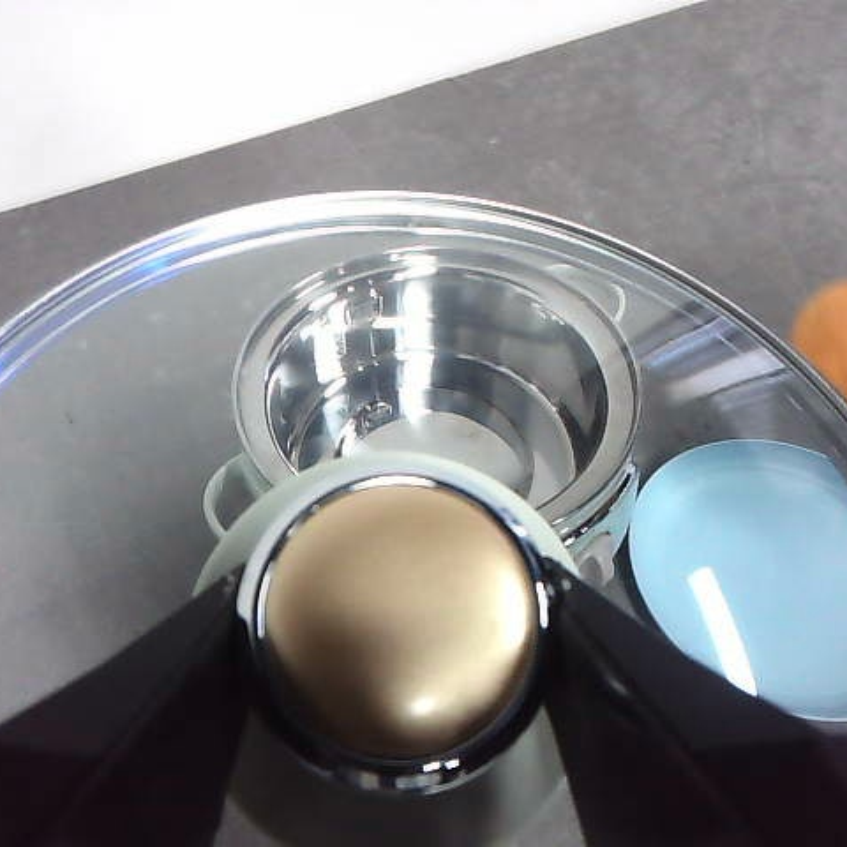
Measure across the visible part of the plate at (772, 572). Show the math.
Physical size ≈ 19.2 cm
Opposite edges: (699, 448), (840, 720)
Size in pixels = √((840 − 699)² + (720 − 448)²) = 306 px
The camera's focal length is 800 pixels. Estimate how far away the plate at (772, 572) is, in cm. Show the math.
Distance = focal length × physical size ÷ size in pixels = 800 × 19.2 ÷ 306 = 50.2 cm
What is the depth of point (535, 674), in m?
0.106
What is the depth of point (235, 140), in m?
0.876
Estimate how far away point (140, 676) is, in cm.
9.2
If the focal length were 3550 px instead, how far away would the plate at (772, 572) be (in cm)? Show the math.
Distance = focal length × physical size ÷ size in pixels = 3550 × 19.2 ÷ 306 = 222.7 cm
